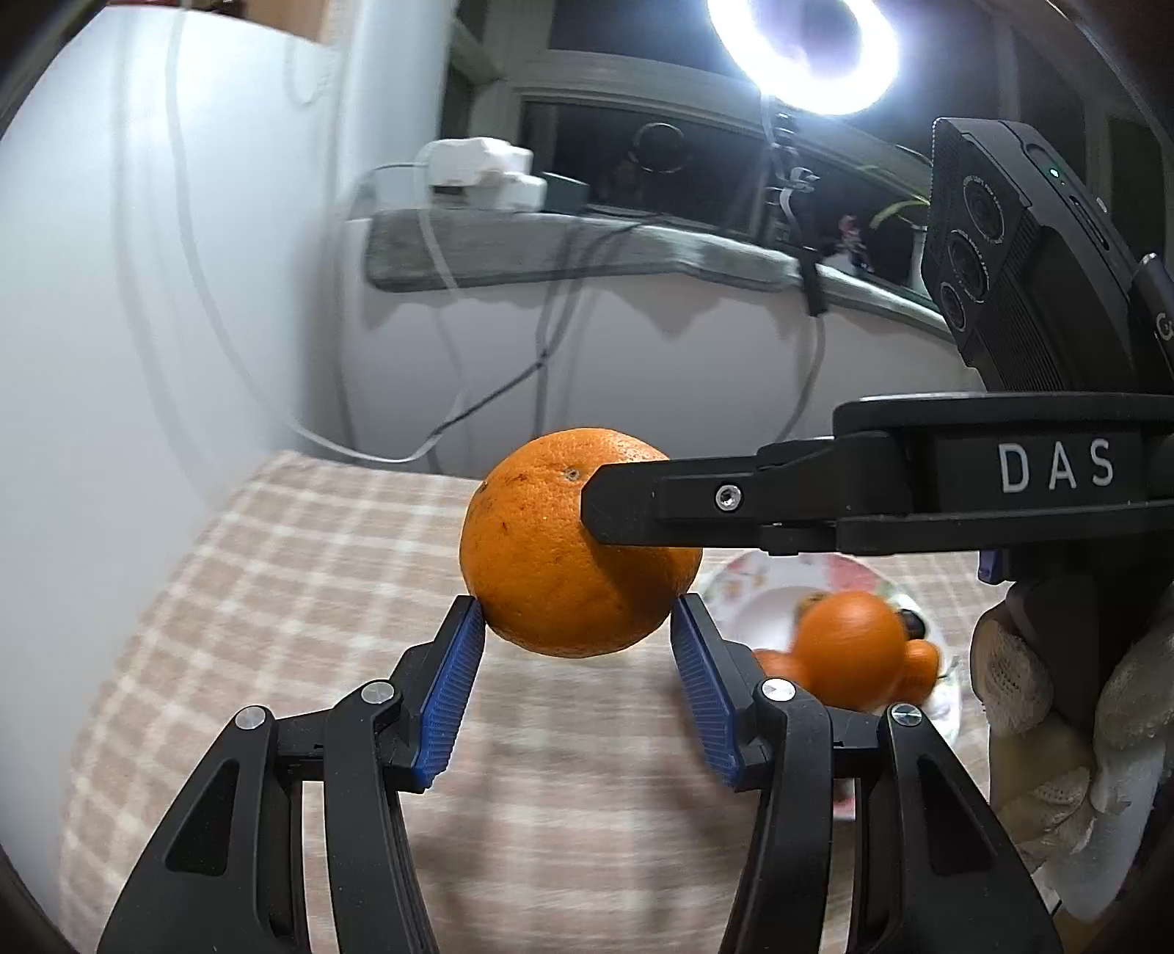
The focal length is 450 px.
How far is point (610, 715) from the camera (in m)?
0.201
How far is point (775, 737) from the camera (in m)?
0.065
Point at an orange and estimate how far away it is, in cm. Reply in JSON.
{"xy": [556, 591], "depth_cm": 11.0}
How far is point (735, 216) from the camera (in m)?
0.433
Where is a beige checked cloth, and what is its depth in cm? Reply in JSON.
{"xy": [577, 823], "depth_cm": 15.3}
